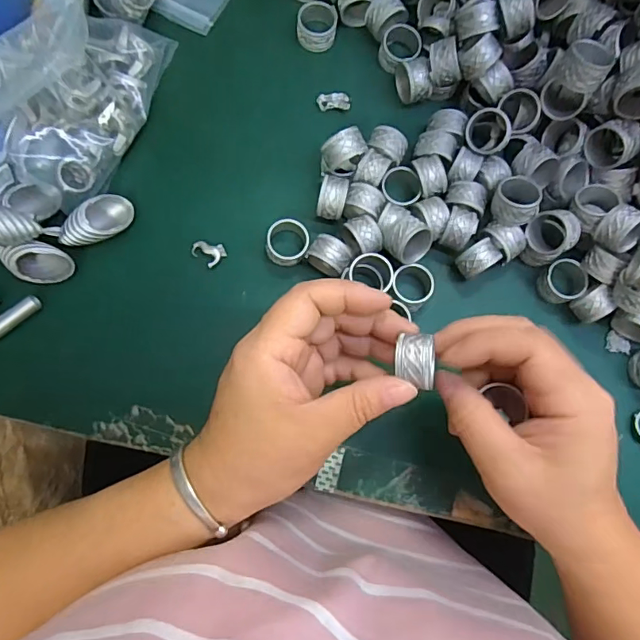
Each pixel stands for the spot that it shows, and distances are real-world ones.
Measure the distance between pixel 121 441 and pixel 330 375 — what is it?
144mm

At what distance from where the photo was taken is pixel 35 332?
312 millimetres

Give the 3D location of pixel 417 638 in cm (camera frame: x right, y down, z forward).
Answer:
(4.2, 13.6, 20.7)

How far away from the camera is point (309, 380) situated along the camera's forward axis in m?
0.250

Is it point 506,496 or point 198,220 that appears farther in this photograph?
point 198,220

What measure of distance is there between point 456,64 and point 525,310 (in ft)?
0.552

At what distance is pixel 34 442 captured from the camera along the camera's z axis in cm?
43.2

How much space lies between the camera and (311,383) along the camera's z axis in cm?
25.4

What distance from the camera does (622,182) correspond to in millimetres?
311

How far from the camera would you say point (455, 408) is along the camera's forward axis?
0.788ft

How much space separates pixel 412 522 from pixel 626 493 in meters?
0.140

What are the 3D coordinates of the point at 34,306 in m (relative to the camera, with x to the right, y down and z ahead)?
(-0.181, -0.008, 0.308)

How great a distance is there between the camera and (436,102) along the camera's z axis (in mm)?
347

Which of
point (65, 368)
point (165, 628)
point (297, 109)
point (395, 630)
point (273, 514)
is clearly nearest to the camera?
point (165, 628)

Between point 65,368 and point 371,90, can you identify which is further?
point 371,90

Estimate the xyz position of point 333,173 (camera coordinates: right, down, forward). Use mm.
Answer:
(9, -97, 320)

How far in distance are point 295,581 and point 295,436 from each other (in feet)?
0.205

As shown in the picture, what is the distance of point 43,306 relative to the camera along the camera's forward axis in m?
0.312

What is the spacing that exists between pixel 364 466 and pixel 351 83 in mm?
266

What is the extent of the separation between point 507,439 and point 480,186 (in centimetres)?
17.0

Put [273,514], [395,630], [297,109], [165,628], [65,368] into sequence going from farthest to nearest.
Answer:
1. [297,109]
2. [65,368]
3. [273,514]
4. [395,630]
5. [165,628]

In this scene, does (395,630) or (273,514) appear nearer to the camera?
(395,630)

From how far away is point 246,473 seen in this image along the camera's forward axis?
214 millimetres
